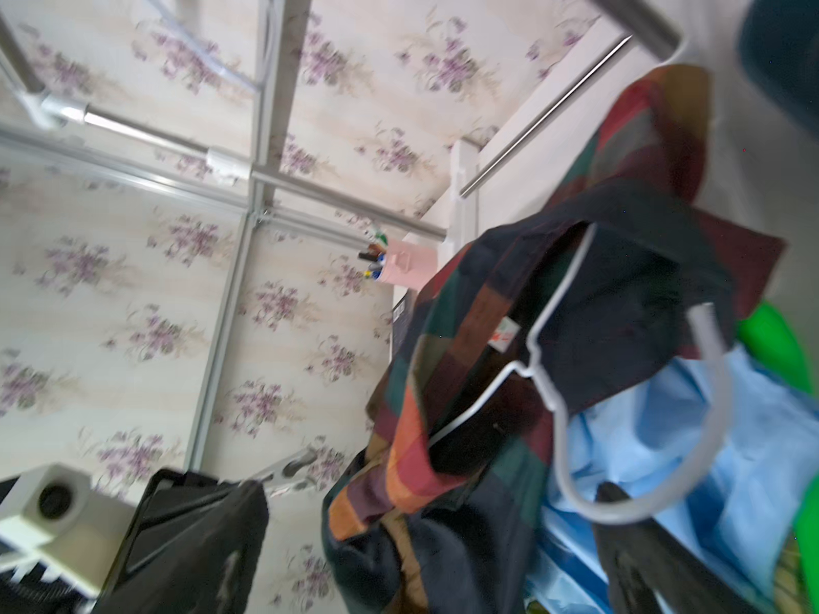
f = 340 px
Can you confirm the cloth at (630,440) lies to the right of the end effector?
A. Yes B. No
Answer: A.
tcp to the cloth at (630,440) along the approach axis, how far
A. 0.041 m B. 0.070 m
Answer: B.
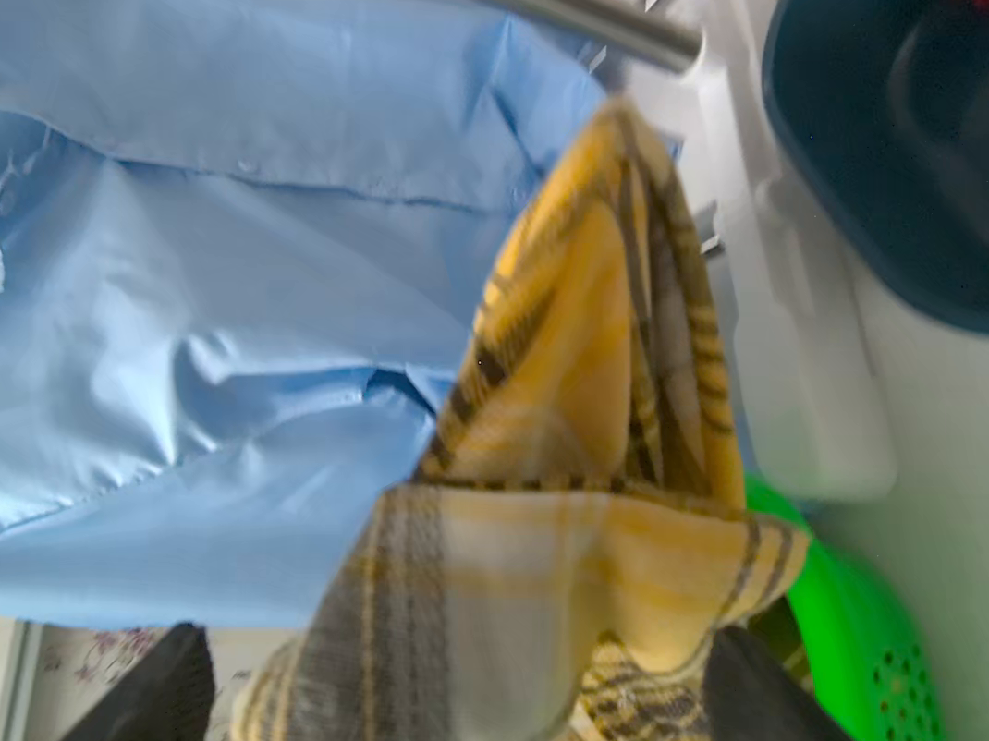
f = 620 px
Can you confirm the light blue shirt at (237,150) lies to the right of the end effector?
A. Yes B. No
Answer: B.
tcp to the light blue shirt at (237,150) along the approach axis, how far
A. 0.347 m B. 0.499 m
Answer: A.
